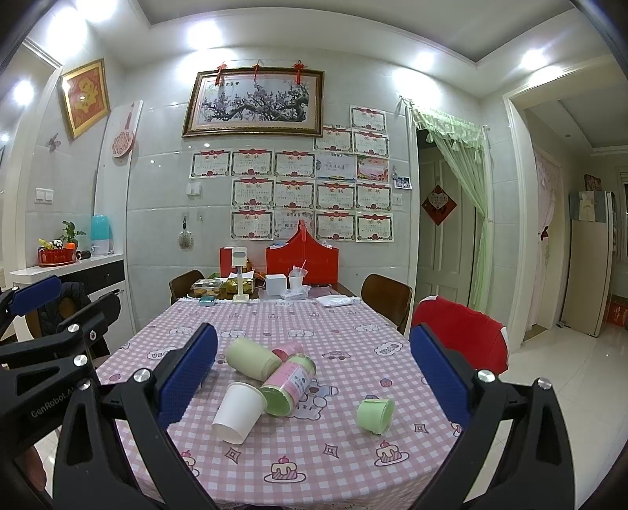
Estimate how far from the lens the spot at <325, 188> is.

Approximately 157.9 cm.

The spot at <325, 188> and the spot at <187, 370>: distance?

Looks like 158.6 cm.

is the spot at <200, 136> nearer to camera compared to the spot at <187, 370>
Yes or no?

No.

